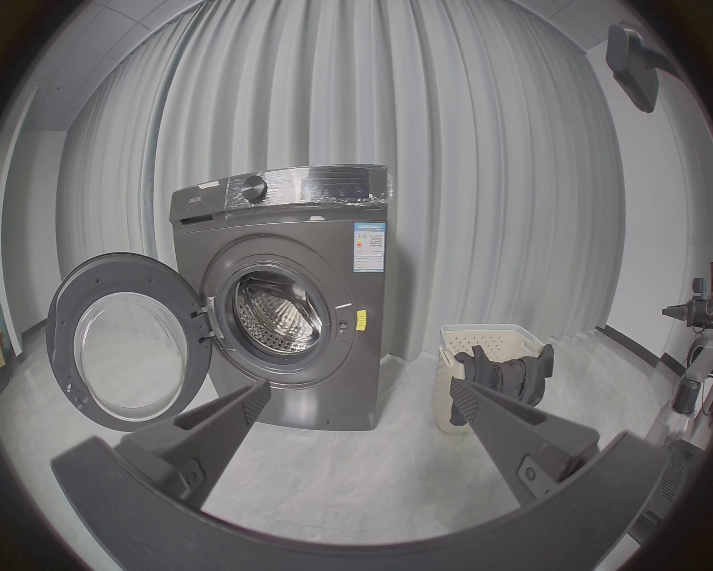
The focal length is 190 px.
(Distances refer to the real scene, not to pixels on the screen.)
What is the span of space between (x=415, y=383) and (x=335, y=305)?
675 mm

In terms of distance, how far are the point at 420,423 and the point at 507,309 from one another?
0.795 m

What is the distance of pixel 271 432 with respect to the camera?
58.5cm

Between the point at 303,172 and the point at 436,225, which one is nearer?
the point at 303,172

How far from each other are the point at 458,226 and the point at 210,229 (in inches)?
37.66

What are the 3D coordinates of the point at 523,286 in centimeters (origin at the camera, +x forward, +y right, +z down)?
(93.3, 100.6, 1.1)

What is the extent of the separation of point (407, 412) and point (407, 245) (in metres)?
0.736

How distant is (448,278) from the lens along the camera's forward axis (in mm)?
913

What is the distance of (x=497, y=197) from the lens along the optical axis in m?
0.752

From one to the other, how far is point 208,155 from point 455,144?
1187 mm

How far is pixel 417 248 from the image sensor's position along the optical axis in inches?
33.26

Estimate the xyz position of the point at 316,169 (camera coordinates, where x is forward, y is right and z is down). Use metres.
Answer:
(0.380, -0.086, -0.252)

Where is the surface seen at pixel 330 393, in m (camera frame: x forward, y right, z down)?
(0.544, -0.079, 0.332)

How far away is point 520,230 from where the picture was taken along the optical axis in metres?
0.811

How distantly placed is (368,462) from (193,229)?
2.885 ft

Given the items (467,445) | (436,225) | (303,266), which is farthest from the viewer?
(436,225)

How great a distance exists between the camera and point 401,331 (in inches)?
39.57

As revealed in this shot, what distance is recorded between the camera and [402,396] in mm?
793

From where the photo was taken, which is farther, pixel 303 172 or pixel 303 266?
pixel 303 266

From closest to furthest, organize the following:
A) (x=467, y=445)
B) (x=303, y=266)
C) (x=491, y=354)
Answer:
1. (x=303, y=266)
2. (x=467, y=445)
3. (x=491, y=354)

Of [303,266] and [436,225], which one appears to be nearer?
[303,266]

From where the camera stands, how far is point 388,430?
621mm

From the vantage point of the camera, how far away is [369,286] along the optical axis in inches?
17.73
